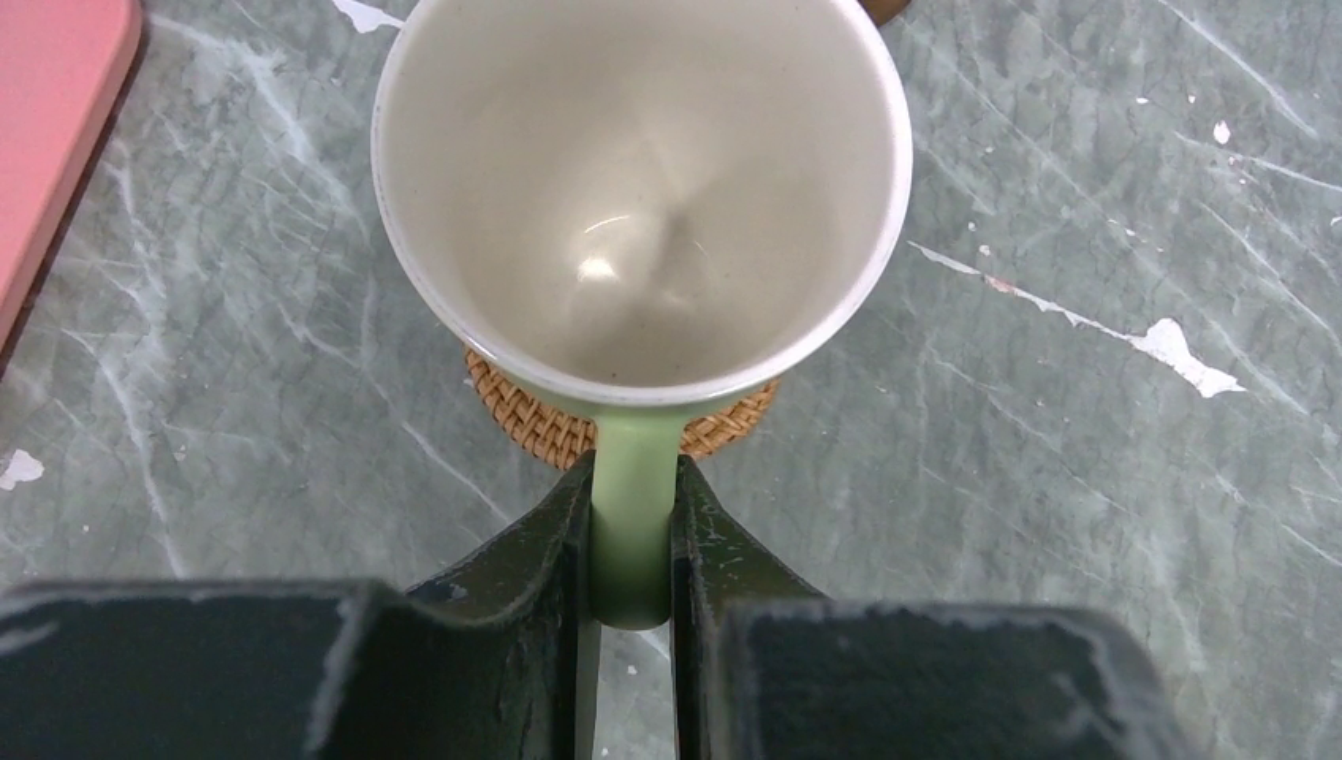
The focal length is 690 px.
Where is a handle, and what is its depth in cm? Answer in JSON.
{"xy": [635, 431], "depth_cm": 10.9}
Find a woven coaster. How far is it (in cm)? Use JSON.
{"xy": [551, 434], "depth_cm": 20.3}
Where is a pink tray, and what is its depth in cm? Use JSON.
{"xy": [67, 38], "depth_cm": 22.2}
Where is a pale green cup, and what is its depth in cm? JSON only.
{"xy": [644, 151], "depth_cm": 15.3}
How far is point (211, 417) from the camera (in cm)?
20.5
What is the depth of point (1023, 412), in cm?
21.2
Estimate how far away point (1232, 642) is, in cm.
20.1
